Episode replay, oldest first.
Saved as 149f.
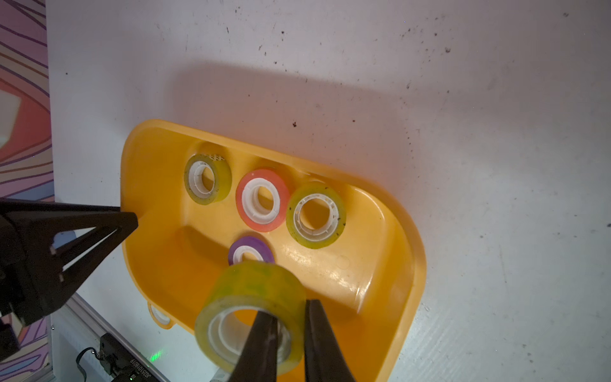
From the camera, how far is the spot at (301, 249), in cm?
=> 20.7
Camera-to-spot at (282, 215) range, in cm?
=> 19.4
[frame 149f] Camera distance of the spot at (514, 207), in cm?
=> 14.3
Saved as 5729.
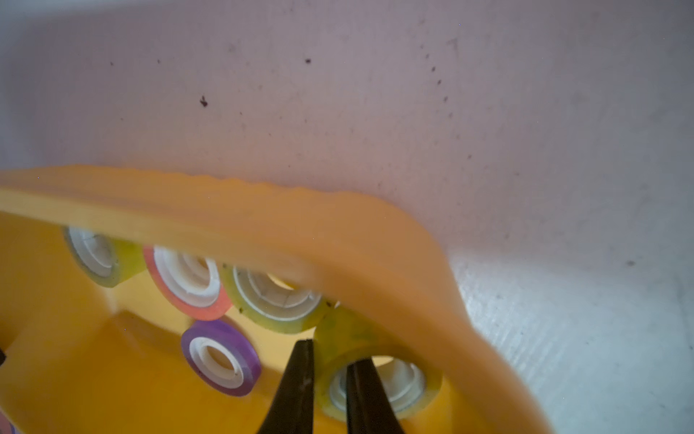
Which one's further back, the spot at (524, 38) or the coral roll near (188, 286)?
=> coral roll near (188, 286)
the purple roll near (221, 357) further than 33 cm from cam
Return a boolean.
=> False
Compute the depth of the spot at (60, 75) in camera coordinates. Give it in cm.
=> 12.7
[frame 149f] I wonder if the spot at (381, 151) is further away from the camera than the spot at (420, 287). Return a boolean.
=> True
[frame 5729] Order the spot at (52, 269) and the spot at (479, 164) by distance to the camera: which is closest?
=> spot at (479, 164)
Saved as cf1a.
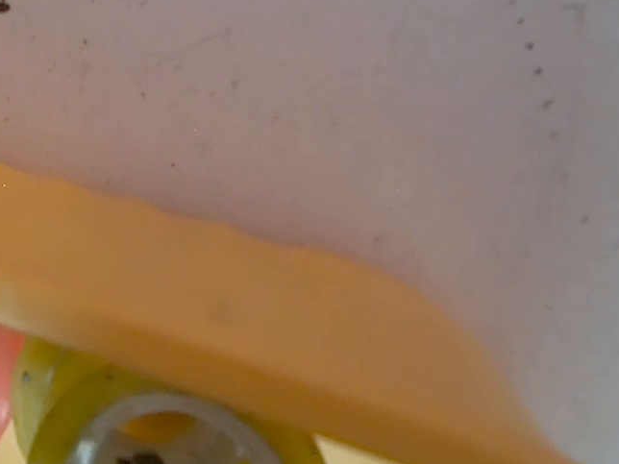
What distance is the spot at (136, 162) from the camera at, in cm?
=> 12.4
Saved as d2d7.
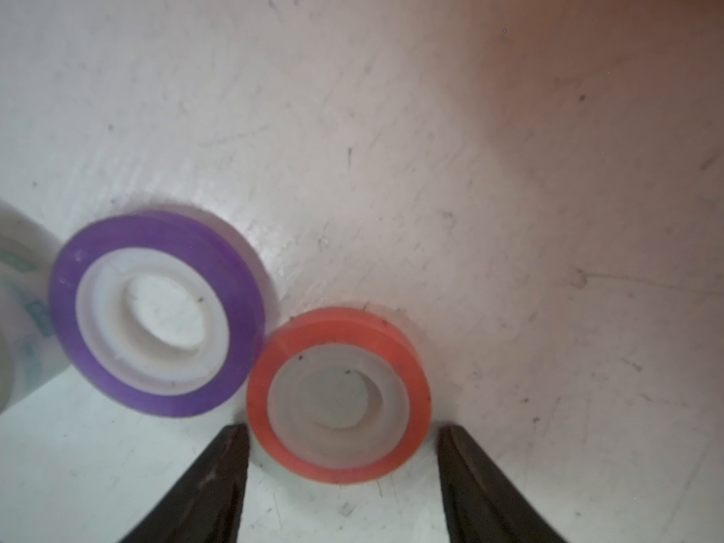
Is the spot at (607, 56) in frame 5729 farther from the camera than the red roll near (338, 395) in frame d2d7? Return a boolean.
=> False
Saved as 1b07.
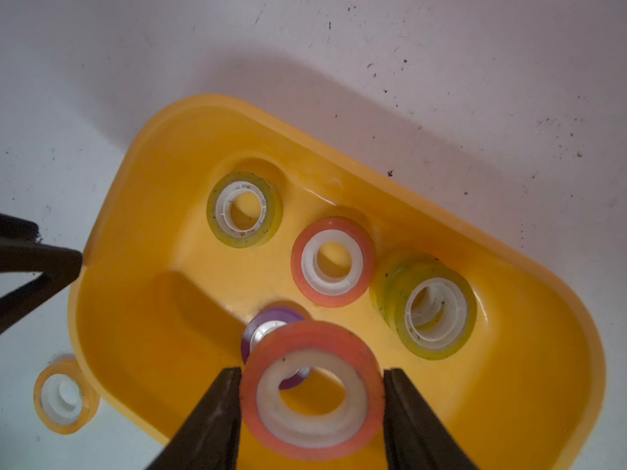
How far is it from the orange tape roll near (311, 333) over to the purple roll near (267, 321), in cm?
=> 10.8
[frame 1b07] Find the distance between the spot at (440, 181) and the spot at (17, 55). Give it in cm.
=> 34.8
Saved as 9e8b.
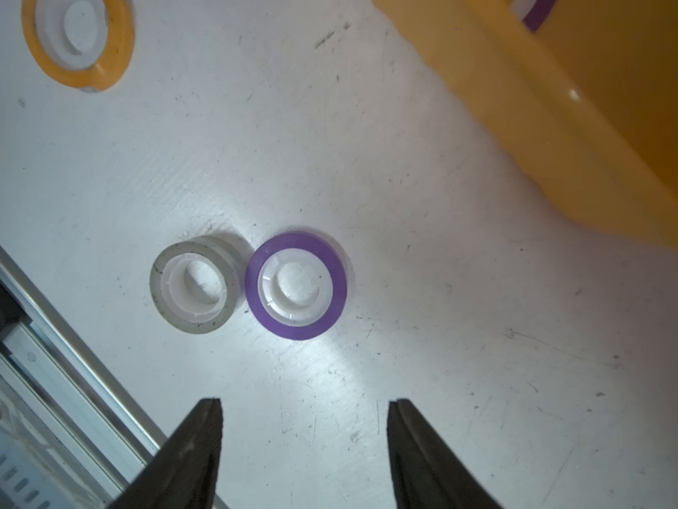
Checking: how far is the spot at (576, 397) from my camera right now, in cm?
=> 16.2
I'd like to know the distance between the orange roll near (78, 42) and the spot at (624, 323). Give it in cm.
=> 30.3
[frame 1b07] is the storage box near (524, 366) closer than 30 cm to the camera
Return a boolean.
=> True
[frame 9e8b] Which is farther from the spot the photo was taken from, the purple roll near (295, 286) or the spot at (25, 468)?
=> spot at (25, 468)
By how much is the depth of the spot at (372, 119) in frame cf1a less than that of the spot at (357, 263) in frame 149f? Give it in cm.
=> 6.8
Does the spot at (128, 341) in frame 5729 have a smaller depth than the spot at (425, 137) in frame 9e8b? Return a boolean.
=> False
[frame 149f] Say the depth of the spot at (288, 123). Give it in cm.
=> 19.2
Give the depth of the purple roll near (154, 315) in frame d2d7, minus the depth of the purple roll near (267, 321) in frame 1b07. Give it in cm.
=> -10.1
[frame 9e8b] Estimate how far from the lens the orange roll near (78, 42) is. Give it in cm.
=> 13.2
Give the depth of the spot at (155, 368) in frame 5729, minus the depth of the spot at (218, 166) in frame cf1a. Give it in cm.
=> 6.1
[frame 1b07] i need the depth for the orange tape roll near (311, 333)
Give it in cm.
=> 8.7
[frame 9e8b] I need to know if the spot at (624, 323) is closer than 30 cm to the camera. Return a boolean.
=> True
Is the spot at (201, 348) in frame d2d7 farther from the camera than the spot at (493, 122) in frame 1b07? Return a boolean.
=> False
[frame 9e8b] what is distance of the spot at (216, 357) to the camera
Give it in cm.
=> 16.4
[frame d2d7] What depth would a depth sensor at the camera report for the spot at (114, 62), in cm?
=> 6.7
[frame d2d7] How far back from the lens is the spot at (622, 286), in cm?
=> 8.4
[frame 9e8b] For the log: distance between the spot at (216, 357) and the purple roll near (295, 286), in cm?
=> 6.5
